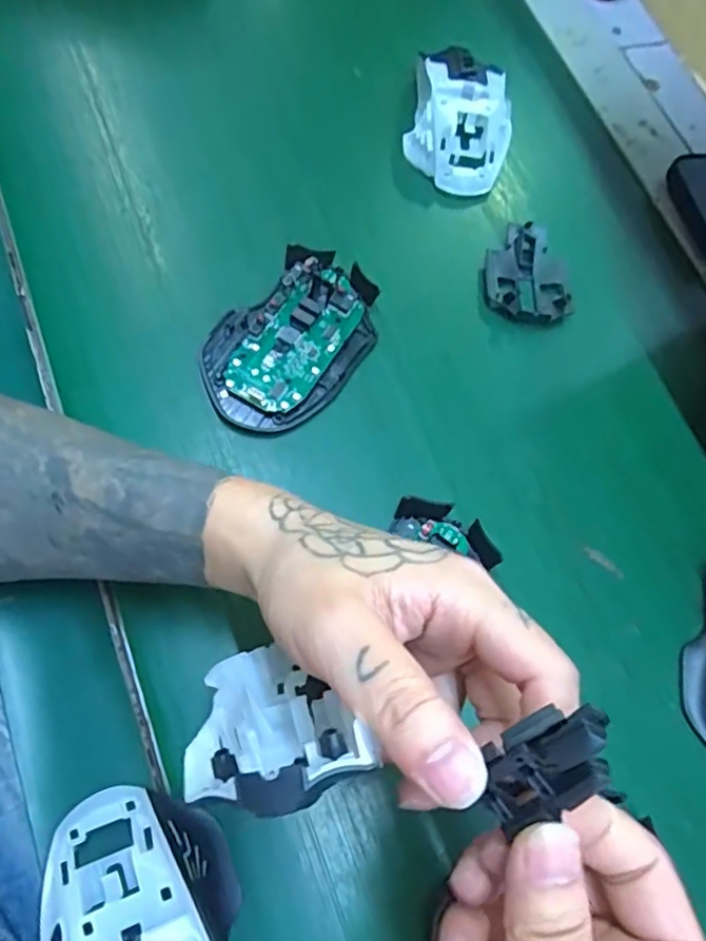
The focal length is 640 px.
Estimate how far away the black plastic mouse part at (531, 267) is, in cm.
39.0
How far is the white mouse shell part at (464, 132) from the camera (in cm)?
41.3
